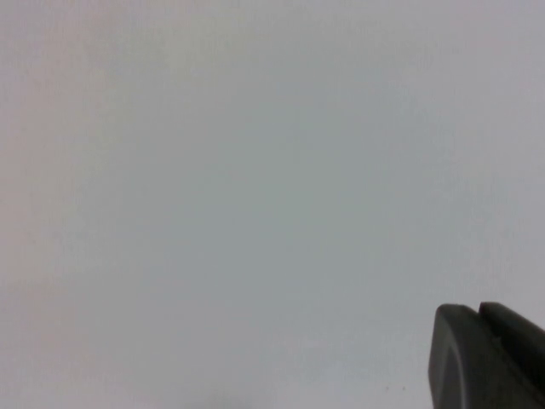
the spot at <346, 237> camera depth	24 inches
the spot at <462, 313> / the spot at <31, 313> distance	25 inches
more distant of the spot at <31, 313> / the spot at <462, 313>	the spot at <31, 313>
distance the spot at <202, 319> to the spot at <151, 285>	3 inches
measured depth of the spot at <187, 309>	25 inches
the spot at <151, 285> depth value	25 inches
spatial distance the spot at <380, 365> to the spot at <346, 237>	7 inches
